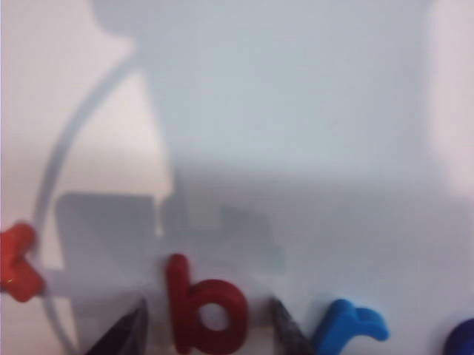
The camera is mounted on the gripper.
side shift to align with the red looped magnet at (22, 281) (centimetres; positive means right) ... -5.6
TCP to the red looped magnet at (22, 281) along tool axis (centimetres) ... 0.6
